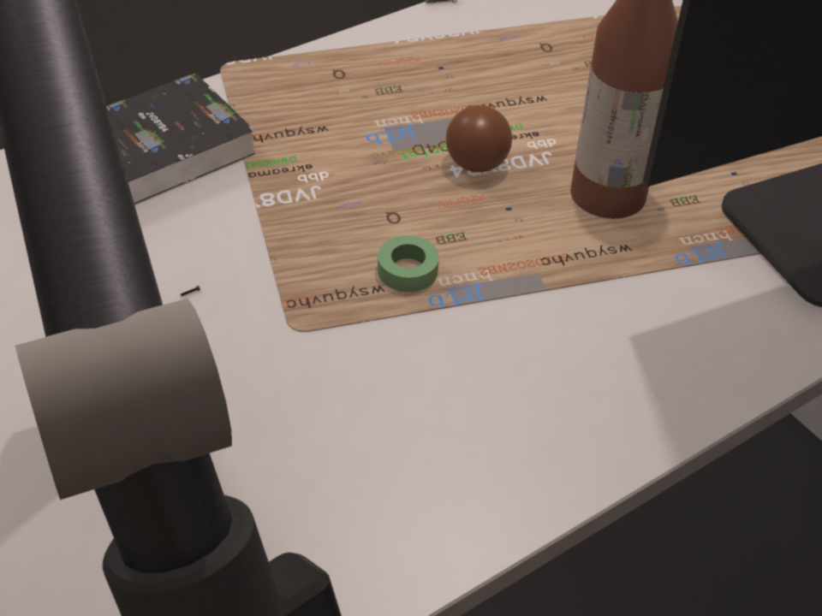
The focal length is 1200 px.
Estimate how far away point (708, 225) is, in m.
1.173
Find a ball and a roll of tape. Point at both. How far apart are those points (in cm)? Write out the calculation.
Ball: at (479, 139), depth ≈ 116.9 cm
Roll of tape: at (408, 275), depth ≈ 108.5 cm
Offset in the image plane ≈ 15.2 cm
Depth offset = 116.9 - 108.5 = 8.4 cm
Distance = √(offset in the image plane² + depth offset²) = √(15.2² + 8.4²) = 17.4 cm
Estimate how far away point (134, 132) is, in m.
1.198
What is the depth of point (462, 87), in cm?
131.8
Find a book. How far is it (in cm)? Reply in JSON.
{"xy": [176, 135], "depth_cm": 119.6}
